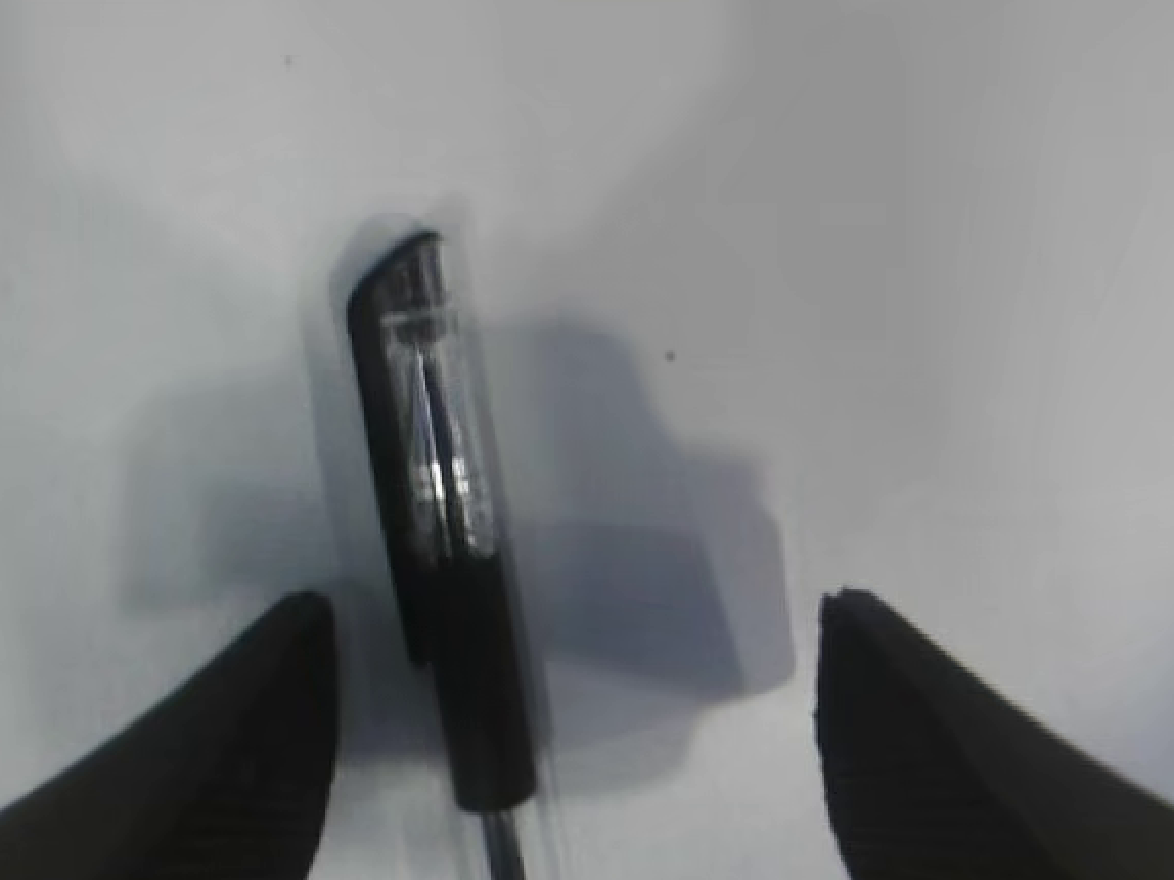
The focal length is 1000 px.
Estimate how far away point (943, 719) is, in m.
0.088
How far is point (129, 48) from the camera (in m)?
0.113
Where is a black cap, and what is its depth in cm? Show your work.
Location: (440, 553)
Opposite edges: (395, 247), (495, 811)
Apparent span = sqrt((495 - 395)^2 + (811 - 247)^2) = 573 px
True span ≈ 6.7 cm
Distance = focal length * true span / apparent span = 1000 * 6.7 / 573 = 11.7 cm
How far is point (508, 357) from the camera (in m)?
0.121
